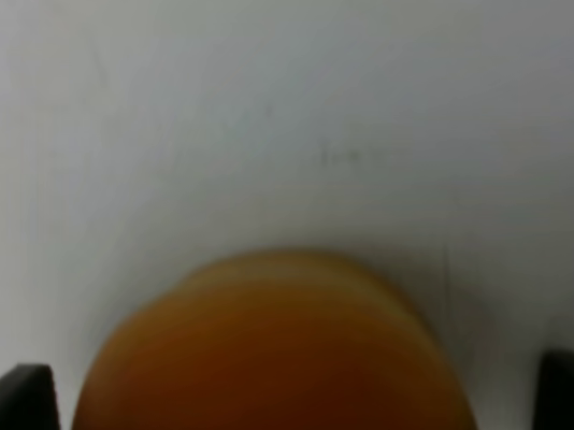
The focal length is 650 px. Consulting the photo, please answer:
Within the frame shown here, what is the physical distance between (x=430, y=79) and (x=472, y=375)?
0.185 feet

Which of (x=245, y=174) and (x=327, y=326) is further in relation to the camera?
(x=245, y=174)

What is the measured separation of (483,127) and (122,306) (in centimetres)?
7.5

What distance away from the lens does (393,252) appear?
118mm

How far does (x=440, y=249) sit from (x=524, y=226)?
1.5cm

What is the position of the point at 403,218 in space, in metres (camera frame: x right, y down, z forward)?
(0.021, 0.001, 0.116)

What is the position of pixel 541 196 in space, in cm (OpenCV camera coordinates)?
(4.3, -0.3, 11.3)

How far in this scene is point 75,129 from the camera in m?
0.116

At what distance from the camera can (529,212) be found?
114mm

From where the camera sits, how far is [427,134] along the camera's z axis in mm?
111

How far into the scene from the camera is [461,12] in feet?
0.343

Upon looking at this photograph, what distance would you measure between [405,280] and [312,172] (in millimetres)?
27

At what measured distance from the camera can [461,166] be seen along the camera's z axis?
11.2cm

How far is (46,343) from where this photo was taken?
131mm

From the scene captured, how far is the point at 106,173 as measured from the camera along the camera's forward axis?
0.119 meters

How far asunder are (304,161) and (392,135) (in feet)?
0.052

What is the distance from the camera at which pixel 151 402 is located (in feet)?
0.307

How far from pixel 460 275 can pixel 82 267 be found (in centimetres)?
7.2

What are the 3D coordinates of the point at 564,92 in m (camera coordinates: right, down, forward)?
(0.045, -0.020, 0.107)

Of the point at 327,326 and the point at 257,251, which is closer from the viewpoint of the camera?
the point at 327,326
